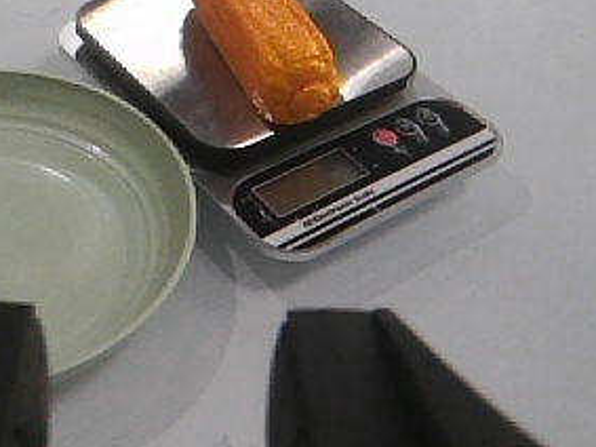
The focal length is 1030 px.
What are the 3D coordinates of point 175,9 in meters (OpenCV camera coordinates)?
(-0.064, -0.114, 0.541)

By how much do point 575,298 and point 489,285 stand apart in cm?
3.7

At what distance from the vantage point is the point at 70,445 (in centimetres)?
39.3

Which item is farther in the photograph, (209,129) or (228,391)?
(209,129)

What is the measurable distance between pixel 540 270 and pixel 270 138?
0.442 feet

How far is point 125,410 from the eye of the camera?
0.408 m

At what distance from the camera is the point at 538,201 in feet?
1.717

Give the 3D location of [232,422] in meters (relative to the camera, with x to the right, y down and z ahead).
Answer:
(-0.026, 0.077, 0.410)

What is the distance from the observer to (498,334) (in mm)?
460

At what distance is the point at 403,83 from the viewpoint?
0.527m

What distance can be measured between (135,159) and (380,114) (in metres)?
0.124

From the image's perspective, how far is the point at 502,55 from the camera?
0.608m

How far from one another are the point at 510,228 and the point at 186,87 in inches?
6.57

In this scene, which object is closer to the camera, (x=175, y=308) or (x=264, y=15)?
(x=175, y=308)

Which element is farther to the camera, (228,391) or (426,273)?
(426,273)

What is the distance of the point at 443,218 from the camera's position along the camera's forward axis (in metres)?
0.507

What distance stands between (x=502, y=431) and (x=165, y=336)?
13.86 inches

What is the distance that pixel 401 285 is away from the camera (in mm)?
472

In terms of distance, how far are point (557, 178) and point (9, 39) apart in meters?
0.305

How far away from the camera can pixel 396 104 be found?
525 mm

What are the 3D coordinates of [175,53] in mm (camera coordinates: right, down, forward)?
(-61, -85, 512)
